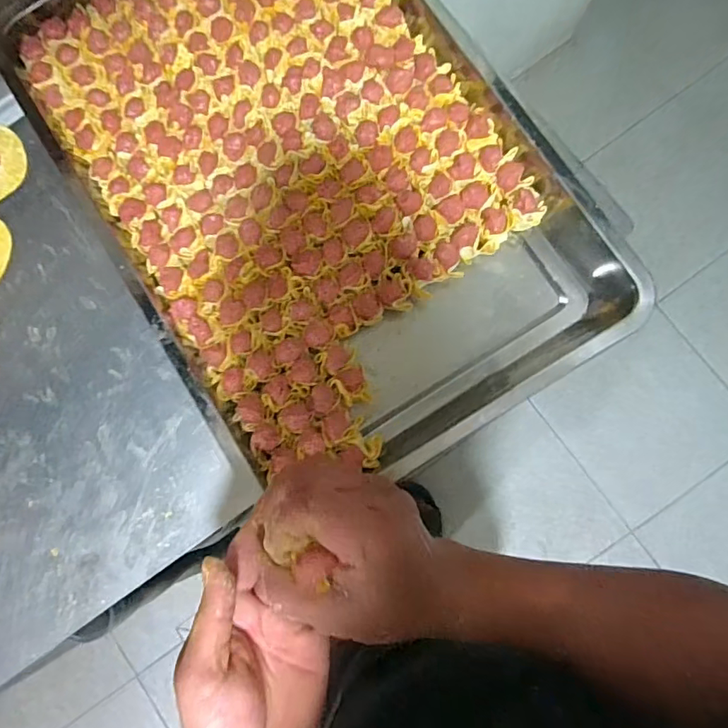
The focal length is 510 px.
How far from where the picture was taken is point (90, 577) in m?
0.459

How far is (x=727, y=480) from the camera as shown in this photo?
1.302 metres

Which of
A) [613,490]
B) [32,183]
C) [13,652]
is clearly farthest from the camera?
[613,490]

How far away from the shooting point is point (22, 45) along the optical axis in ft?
1.605

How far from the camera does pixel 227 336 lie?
46.1 cm

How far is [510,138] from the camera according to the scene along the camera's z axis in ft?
1.633

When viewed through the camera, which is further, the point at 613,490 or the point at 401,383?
the point at 613,490

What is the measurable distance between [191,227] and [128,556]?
1.047 ft

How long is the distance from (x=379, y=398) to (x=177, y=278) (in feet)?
0.729

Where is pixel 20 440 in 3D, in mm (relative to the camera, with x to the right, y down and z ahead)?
(-343, 76, 473)

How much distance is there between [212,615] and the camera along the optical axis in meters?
0.278

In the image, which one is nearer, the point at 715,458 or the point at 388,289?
the point at 388,289

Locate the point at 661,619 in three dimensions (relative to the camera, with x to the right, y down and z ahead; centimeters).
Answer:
(18.1, 15.8, 33.5)

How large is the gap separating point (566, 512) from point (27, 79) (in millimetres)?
1298

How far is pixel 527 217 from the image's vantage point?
49.2 centimetres

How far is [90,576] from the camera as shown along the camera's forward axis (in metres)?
0.459

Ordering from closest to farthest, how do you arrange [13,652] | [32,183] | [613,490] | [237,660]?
[237,660] < [13,652] < [32,183] < [613,490]

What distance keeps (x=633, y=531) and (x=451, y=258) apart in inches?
43.32

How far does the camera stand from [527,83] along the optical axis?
1424 millimetres

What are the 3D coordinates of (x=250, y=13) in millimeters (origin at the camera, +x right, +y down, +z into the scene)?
(-116, -350, 502)

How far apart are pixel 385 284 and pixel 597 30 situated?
1375 mm

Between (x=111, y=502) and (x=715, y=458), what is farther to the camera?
(x=715, y=458)

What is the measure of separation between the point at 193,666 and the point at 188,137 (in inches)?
17.71
